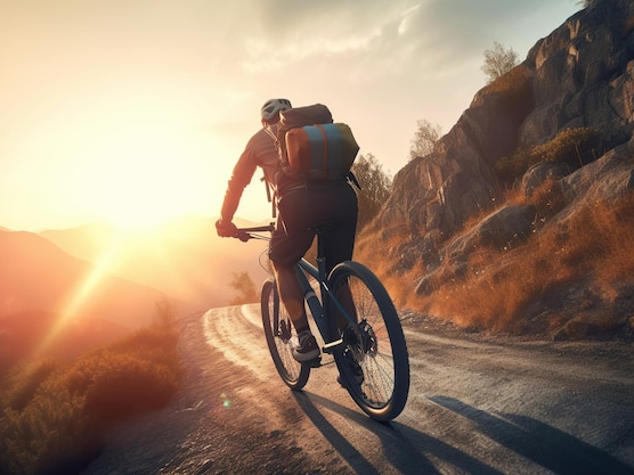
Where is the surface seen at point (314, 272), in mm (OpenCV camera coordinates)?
(-31, 358, 3786)

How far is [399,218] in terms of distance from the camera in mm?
20525

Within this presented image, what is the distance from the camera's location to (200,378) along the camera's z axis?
6.54 m

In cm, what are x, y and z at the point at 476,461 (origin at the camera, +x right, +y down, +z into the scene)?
(90, 127, 214)

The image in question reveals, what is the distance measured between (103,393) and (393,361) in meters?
4.87

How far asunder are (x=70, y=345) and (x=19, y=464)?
223 feet

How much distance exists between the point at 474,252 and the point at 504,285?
3.25m

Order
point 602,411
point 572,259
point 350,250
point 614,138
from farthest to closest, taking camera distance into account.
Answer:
point 614,138 > point 572,259 > point 350,250 > point 602,411

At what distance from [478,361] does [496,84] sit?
1785cm

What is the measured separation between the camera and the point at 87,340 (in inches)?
2424

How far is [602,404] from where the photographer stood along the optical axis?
2491mm

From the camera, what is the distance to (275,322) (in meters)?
4.91

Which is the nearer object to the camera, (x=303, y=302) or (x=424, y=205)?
(x=303, y=302)

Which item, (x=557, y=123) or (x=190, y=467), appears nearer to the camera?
(x=190, y=467)

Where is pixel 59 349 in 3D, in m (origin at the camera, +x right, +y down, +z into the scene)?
(-39.53, 17.16, 56.31)

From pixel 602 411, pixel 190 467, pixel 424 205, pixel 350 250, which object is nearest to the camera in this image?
pixel 602 411

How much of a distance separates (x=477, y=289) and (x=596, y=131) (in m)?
8.08

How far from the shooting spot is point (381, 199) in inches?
1099

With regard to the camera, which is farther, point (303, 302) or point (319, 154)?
point (303, 302)

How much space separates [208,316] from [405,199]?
11.9 m

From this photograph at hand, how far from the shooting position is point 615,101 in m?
12.4

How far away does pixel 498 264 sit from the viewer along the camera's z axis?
8551 millimetres

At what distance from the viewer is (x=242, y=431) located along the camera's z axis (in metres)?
3.48
